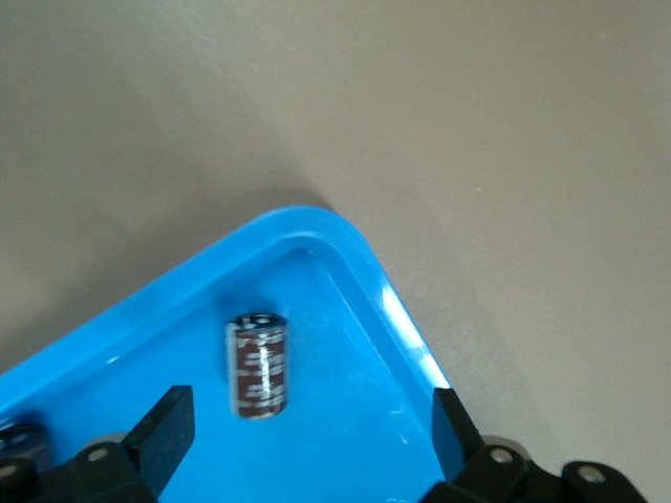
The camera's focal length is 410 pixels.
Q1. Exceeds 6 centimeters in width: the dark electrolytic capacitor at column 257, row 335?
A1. No

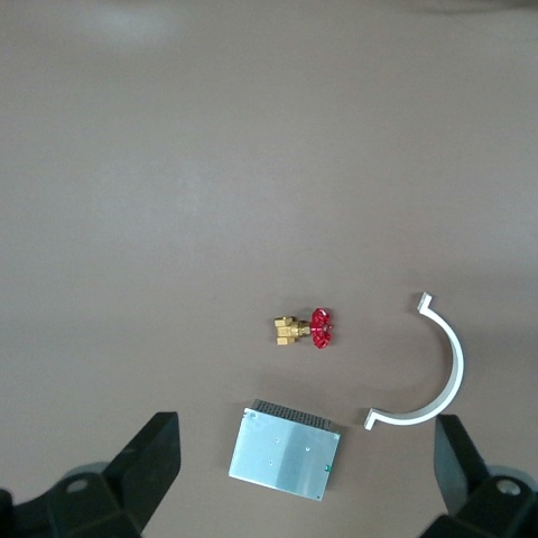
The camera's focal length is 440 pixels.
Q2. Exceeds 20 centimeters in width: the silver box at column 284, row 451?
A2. No

